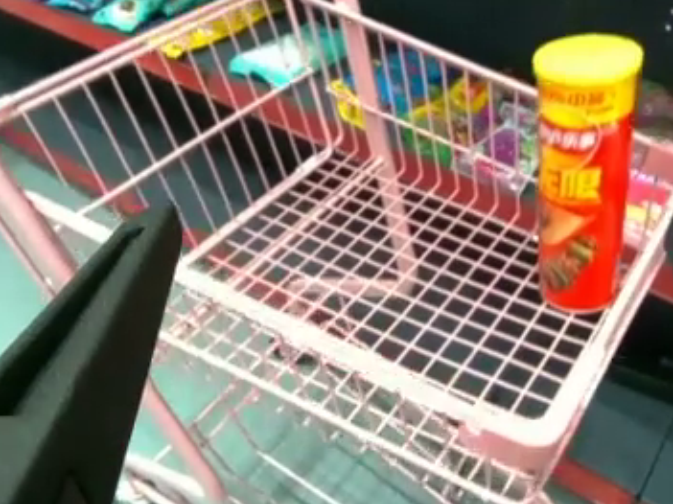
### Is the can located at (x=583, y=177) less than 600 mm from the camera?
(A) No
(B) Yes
B

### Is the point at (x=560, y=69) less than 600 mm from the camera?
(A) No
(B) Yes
B

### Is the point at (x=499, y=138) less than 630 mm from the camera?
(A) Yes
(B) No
B

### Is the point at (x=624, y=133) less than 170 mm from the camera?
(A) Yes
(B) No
B

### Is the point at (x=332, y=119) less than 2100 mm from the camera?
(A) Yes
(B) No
A

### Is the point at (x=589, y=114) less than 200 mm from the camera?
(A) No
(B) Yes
A

